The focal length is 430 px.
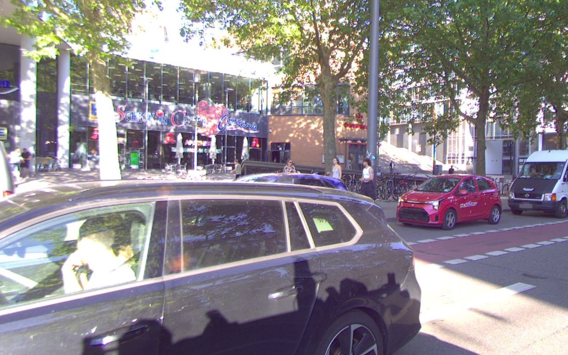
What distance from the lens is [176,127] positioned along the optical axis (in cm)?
4196

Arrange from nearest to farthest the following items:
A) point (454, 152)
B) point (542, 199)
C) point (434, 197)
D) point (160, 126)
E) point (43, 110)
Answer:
1. point (434, 197)
2. point (542, 199)
3. point (43, 110)
4. point (160, 126)
5. point (454, 152)

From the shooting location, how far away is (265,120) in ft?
154

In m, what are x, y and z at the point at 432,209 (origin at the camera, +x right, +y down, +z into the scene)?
(3.93, 0.81, 11.05)

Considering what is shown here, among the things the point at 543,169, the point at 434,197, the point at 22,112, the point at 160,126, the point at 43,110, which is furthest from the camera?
the point at 160,126

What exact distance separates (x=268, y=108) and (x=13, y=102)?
2301 cm

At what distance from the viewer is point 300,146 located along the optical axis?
45.3 meters

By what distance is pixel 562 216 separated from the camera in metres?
14.1

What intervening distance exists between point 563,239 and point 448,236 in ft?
8.46

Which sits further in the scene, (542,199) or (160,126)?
(160,126)

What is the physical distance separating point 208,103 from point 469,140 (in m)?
45.7

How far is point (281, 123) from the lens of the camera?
46052 mm

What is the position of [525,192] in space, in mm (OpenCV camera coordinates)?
(8908, 545, 14993)

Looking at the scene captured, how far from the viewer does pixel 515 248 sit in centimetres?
821

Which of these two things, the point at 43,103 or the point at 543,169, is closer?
the point at 543,169

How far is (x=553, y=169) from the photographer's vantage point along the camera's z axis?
1571 cm

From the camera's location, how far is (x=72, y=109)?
1475 inches

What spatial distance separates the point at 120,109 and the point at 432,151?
175 feet

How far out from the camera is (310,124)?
44953 millimetres

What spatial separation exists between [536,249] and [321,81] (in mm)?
12341

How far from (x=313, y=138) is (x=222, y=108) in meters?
9.70

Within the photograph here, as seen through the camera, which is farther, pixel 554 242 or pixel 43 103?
pixel 43 103

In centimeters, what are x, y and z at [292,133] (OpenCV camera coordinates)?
(94, -451, 4553)
